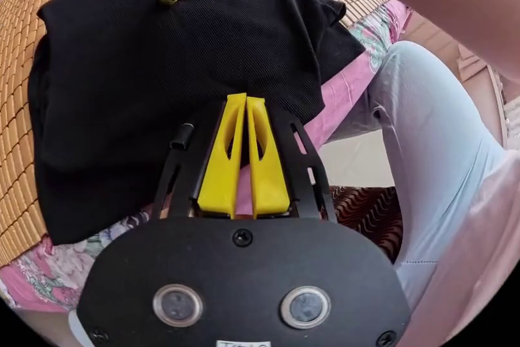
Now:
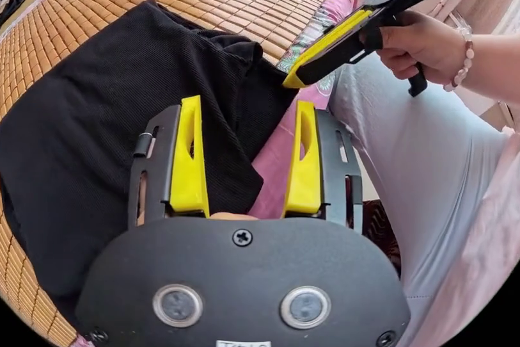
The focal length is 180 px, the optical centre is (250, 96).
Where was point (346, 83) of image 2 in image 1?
[390, 70]
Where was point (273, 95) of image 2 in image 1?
[341, 47]
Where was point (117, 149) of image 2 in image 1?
[203, 38]
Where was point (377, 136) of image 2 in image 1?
[407, 116]
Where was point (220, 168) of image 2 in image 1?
[294, 79]
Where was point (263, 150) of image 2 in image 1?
[324, 84]
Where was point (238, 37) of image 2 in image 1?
out of view
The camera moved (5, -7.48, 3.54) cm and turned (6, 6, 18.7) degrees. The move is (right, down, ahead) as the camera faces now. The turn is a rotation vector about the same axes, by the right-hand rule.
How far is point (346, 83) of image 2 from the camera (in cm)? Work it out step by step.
In image 1: (390, 70)
Lens distortion: too large to triangulate
Depth ≈ 27.7 cm
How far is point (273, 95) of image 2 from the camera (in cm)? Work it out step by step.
In image 1: (341, 47)
Lens distortion: too large to triangulate
Depth ≈ 20.7 cm
